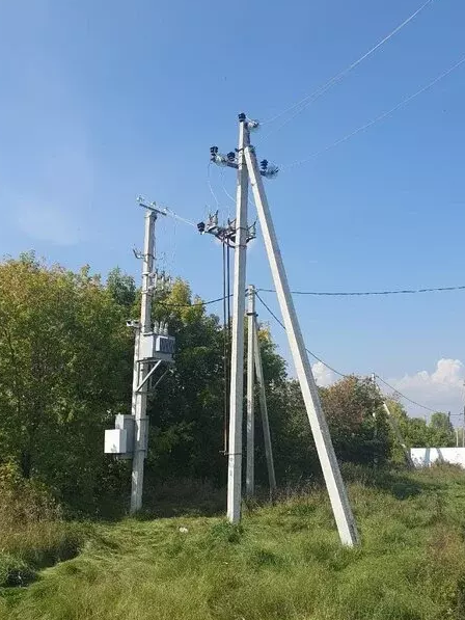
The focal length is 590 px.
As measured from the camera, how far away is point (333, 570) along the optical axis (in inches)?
347

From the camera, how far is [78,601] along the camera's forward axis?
21.4 ft

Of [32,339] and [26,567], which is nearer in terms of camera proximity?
[26,567]

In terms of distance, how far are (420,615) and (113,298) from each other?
60.9 ft

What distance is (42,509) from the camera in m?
13.9

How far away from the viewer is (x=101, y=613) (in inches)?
241

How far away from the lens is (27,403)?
16.4 metres

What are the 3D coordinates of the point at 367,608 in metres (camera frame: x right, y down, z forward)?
(1.51, 3.32, 6.37)

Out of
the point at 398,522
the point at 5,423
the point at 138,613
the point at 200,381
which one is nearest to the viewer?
the point at 138,613

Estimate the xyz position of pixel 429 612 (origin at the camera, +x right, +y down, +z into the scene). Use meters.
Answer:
(2.27, 3.48, 6.56)

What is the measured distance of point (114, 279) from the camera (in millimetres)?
24538

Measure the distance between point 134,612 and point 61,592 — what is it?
6.24 feet

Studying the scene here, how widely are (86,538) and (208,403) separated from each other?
32.6 ft

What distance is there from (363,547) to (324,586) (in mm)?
3623

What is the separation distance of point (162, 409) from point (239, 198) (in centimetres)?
1046

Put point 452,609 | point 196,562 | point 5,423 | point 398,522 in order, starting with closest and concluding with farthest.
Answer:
1. point 452,609
2. point 196,562
3. point 398,522
4. point 5,423

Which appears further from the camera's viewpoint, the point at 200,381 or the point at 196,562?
the point at 200,381

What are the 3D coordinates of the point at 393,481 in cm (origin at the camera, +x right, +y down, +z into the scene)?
(674, 715, 2409)

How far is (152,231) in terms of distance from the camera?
17.9m

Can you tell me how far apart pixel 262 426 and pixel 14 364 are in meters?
10.7

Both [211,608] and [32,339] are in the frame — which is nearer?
[211,608]

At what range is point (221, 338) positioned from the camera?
23999 millimetres

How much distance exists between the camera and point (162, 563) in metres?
9.36
